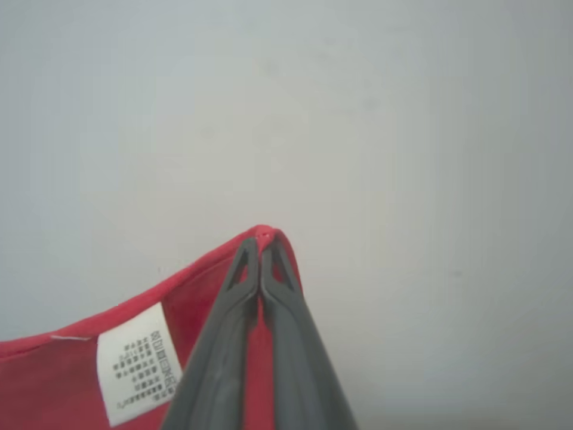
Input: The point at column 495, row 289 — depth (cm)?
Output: 51.5
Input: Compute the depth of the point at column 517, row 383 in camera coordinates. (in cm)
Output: 51.9
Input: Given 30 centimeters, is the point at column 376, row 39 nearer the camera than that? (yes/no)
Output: no
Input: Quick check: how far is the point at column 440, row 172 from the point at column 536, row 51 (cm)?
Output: 18.5
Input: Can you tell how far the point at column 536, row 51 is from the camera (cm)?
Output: 38.4
